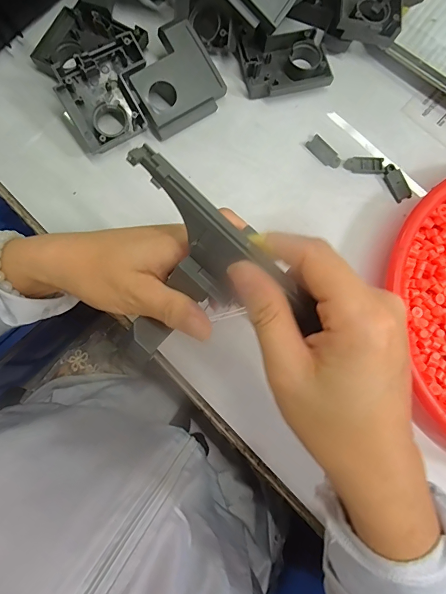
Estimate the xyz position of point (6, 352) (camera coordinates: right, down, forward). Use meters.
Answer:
(-0.438, 0.109, 0.748)

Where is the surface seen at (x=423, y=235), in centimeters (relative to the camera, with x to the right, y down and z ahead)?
(16.9, -5.3, 31.6)

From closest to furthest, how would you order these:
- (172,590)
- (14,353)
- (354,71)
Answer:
(172,590)
(354,71)
(14,353)

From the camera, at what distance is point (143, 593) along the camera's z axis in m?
0.184

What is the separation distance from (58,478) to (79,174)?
0.812 feet

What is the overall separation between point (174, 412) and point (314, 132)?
1.007 feet

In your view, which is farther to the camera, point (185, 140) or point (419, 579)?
point (185, 140)

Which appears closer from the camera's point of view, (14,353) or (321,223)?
(321,223)

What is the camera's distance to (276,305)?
163mm

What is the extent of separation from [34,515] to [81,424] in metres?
0.097

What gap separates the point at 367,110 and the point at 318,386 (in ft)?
1.014

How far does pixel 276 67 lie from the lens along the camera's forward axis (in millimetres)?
350

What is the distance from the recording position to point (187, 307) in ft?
0.631

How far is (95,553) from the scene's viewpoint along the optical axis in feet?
0.626

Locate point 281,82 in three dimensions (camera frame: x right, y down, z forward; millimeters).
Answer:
(57, -208, 346)

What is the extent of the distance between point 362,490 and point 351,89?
343mm

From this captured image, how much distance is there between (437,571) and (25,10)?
0.516m

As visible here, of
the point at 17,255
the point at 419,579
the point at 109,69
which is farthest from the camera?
the point at 109,69

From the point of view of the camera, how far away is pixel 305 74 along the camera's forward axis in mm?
341

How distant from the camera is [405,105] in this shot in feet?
1.156

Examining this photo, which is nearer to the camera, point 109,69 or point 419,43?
point 109,69

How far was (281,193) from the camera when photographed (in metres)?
0.334

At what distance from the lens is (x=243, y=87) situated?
13.63 inches
